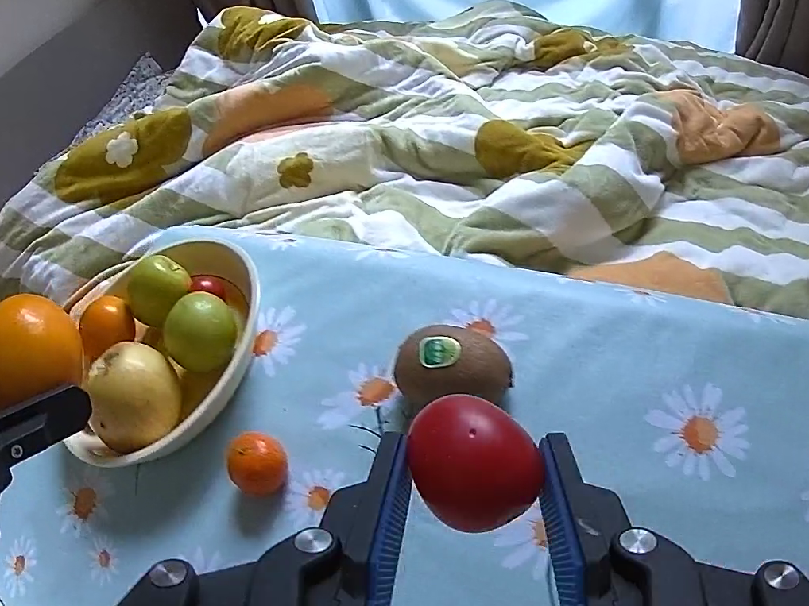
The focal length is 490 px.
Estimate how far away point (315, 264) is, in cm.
36.8
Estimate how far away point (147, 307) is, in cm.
30.9
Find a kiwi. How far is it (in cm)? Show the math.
Location: (439, 359)
Opposite edges: (394, 368), (510, 362)
Apparent size = √((510 - 394)² + (368 - 362)²) = 116 px
Physical size ≈ 6.4 cm
Depth = focal length · physical size / apparent size = 490 · 6.4 / 116 = 27.0 cm
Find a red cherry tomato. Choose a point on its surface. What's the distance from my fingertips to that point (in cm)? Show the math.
Where the fingertips would meet: pixel (473, 461), depth ≈ 12.9 cm
Red cherry tomato: pixel (475, 466), depth ≈ 10.3 cm
Forward = object depth - fingertip depth = 10.3 - 12.9 = -2.6 cm
Right of the fingertips ≈ 0.0 cm
Down from the fingertips ≈ -0.6 cm
Straight-line distance = √(forward² + right² + down²) = √((-2.6)² + 0.0² + (-0.6)²) = 2.7 cm
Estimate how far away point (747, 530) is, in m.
0.211
